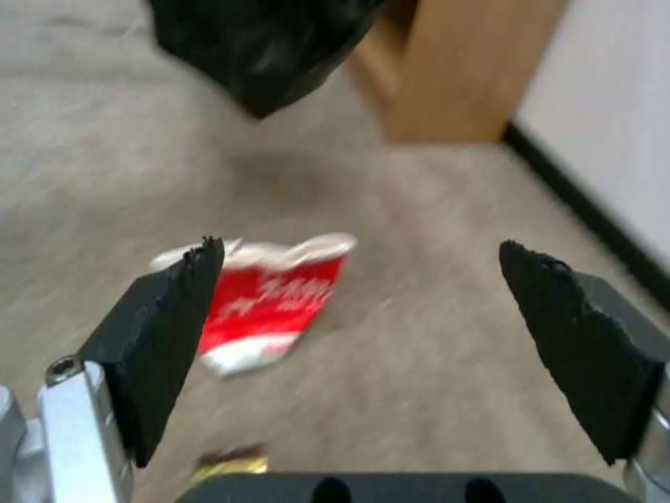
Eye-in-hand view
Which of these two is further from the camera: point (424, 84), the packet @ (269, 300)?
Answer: Farther: point (424, 84)
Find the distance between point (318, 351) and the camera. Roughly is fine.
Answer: 34 centimeters.
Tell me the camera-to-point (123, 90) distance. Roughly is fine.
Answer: Estimated at 52 centimeters.
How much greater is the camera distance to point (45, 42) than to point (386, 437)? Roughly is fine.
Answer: 23 centimeters, approximately.
